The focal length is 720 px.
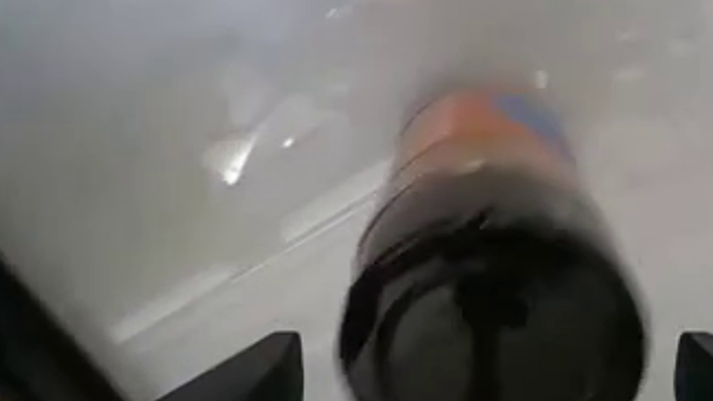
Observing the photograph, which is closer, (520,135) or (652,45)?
(520,135)

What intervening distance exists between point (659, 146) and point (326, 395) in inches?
5.16

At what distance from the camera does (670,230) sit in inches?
7.78

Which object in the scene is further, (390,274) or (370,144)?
(370,144)

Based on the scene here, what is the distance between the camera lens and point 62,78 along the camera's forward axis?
0.211 m

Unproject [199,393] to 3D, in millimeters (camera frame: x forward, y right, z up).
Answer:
(83, -18, -22)

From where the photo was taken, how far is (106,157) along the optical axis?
217mm

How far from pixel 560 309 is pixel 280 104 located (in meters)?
0.126

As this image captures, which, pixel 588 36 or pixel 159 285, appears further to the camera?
pixel 159 285

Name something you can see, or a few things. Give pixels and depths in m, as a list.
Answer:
- black lid (491, 338): 0.097 m

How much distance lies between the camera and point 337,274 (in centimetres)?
21.9

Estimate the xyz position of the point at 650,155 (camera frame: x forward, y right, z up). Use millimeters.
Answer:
(191, 81, 13)

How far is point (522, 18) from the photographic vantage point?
184 millimetres

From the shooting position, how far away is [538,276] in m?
0.094

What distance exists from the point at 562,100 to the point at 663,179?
0.037m

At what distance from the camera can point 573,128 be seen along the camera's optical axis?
0.630 feet

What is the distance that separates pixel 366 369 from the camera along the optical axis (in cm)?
10.2

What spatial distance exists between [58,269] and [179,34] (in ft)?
0.288
